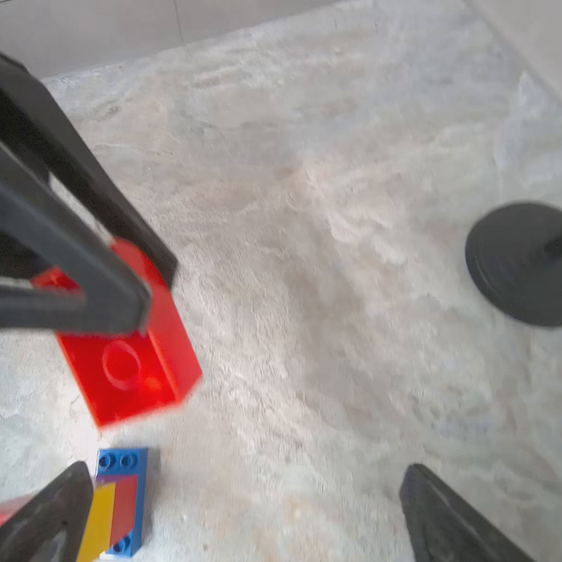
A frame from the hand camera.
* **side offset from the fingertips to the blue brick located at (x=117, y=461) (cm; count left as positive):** +9.6
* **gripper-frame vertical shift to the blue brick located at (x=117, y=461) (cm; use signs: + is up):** -11.6
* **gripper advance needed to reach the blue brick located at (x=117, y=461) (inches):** 3.7
